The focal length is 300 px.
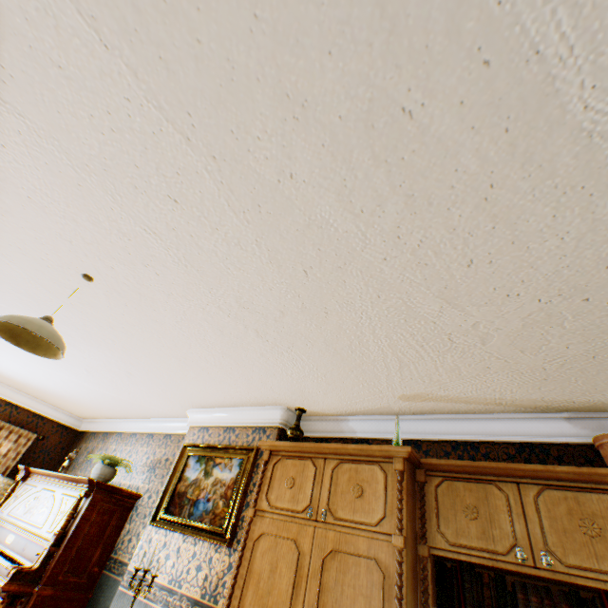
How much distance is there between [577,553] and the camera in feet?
5.81

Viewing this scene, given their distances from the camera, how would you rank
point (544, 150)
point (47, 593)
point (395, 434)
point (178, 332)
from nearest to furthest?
point (544, 150) < point (178, 332) < point (395, 434) < point (47, 593)

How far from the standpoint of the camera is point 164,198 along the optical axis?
1801 mm

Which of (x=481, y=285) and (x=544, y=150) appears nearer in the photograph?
(x=544, y=150)

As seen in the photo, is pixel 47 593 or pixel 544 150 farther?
pixel 47 593

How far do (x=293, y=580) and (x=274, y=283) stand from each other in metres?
2.13

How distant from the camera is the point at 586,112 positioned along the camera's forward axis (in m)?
1.11

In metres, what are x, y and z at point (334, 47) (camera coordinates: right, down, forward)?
(0.11, -0.95, 1.12)

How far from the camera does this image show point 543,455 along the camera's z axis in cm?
264

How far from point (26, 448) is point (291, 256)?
7.74 m

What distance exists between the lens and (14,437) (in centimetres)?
610

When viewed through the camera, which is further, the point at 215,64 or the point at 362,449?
the point at 362,449

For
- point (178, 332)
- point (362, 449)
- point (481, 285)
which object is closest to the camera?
point (481, 285)

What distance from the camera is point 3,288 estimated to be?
307 cm

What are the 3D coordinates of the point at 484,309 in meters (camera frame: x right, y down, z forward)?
(1.15, 0.03, 1.94)

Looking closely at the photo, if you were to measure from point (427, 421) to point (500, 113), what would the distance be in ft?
9.53

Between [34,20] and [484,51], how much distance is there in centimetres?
177

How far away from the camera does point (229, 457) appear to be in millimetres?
3914

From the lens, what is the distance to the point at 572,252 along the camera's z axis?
153cm

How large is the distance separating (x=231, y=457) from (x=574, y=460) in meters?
3.52

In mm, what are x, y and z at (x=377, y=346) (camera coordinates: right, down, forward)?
(602, 345, 2484)

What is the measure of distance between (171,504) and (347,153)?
4.55 metres

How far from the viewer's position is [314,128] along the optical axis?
1.34 metres
